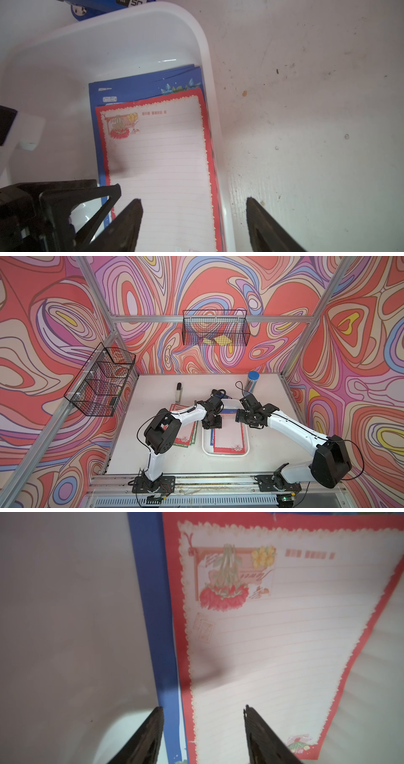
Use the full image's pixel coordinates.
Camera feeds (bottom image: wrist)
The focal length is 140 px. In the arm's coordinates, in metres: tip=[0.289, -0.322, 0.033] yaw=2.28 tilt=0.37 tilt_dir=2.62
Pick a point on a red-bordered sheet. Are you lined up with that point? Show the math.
Red-bordered sheet: at (284, 642)
Going straight down, the gripper lands at: (195, 696)
Error right in the image ≈ 0.075 m
Error up in the image ≈ 0.034 m
Image right, in the arm's axes = (cos(yaw), sin(yaw)) = (cos(2.28), sin(2.28)) = (-0.651, 0.759)
Image up, in the arm's axes = (-sin(yaw), cos(yaw)) = (-0.759, -0.651)
Move = error right * image right + error up * image up = 0.075 * (-0.651, 0.759) + 0.034 * (-0.759, -0.651) = (-0.075, 0.035) m
New position = tip + move = (0.289, -0.322) + (-0.075, 0.035) = (0.214, -0.287) m
Length of the move = sqrt((-0.075)^2 + 0.035^2) = 0.083 m
Lined up (within 0.02 m)? 0.083 >= 0.02, so no
